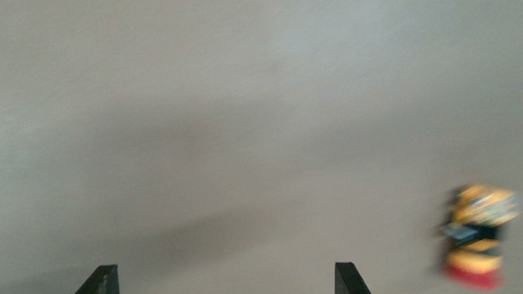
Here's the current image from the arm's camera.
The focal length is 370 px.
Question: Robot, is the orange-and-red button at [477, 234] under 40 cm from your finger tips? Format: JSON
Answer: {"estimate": true}

